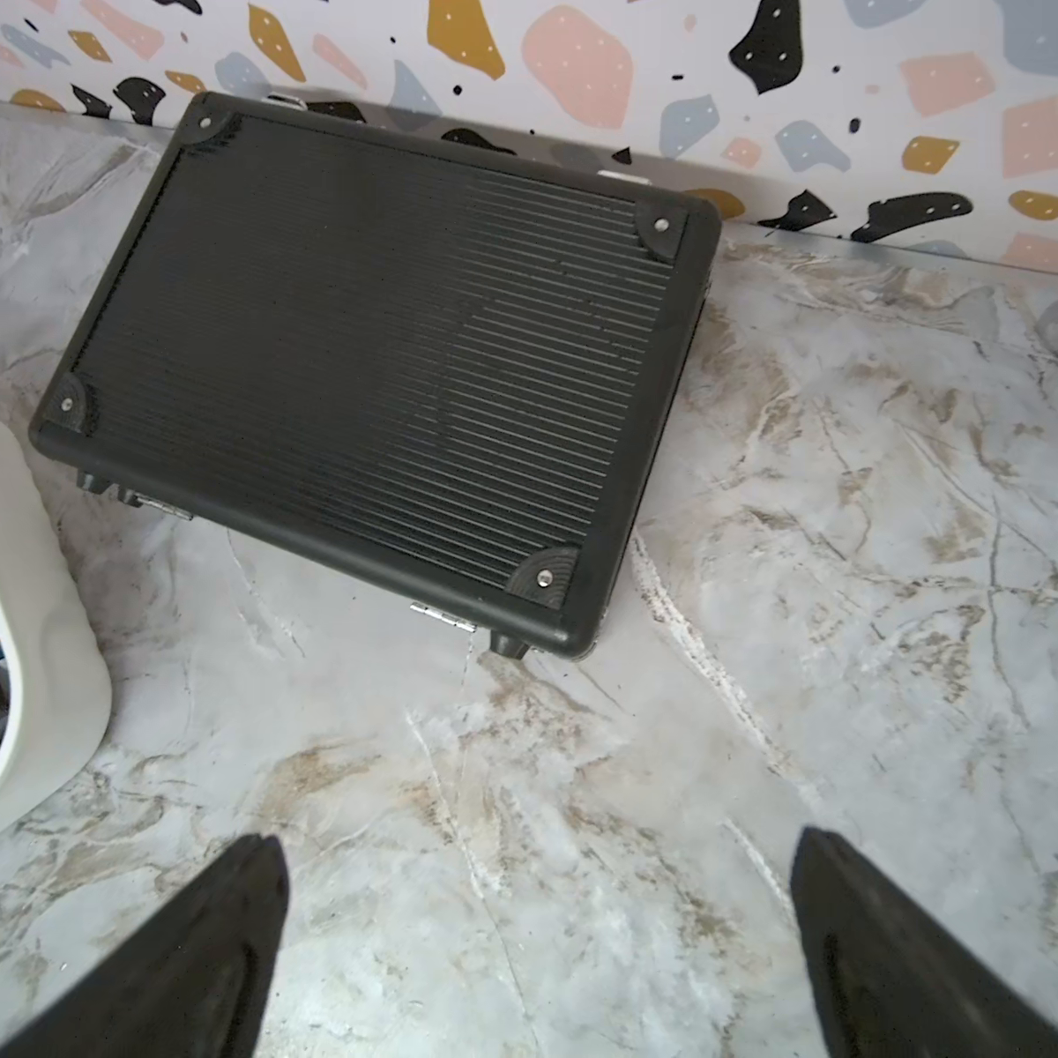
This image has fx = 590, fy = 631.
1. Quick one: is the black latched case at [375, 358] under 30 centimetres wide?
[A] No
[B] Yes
[B] Yes
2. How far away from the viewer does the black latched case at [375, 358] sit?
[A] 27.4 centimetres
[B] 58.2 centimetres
[A] 27.4 centimetres
